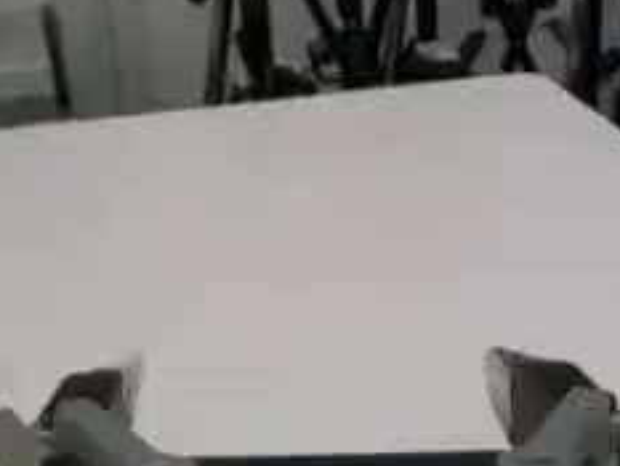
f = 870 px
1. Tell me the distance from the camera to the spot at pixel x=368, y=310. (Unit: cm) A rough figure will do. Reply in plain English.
It's 44 centimetres away.
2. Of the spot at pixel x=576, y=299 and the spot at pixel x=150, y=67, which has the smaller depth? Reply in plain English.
That's the spot at pixel x=576, y=299.
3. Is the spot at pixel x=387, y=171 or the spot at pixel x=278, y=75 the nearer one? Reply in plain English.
The spot at pixel x=387, y=171 is nearer.
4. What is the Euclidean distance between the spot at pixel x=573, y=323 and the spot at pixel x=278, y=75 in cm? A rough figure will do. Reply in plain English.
It comes to 86 centimetres.
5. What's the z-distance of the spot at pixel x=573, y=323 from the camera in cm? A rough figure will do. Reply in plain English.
I'd estimate 42 centimetres.
